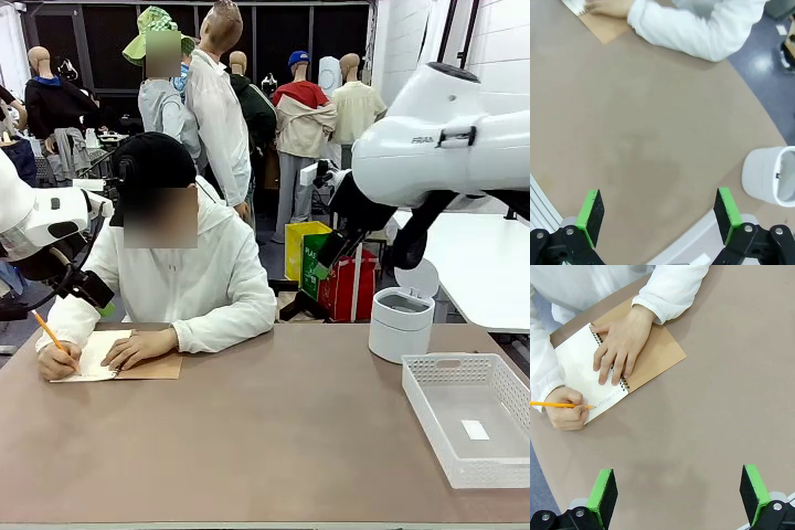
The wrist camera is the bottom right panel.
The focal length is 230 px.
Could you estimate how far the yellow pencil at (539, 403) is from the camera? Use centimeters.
40.7 cm

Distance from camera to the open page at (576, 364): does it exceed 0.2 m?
yes

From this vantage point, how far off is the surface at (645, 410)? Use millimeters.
461 mm

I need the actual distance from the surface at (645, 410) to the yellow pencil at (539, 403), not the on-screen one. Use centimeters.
21.2 cm

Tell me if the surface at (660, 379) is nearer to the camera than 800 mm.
yes

